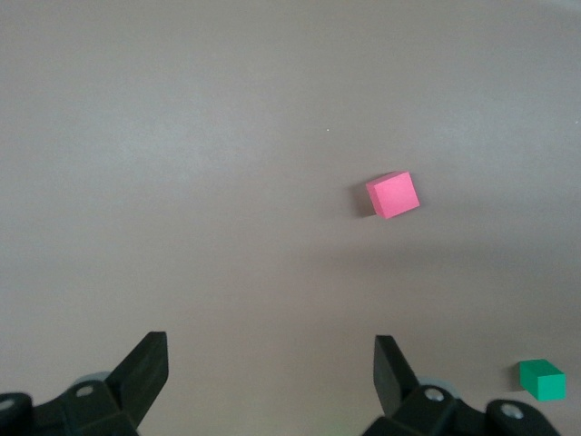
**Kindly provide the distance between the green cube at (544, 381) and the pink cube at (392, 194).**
About 17.4 in.

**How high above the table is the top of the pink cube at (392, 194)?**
About 2.3 in.

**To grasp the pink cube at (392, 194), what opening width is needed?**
About 2.7 in.

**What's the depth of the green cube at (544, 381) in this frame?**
About 24.6 in.

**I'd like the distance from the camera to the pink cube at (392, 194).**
About 22.1 in.

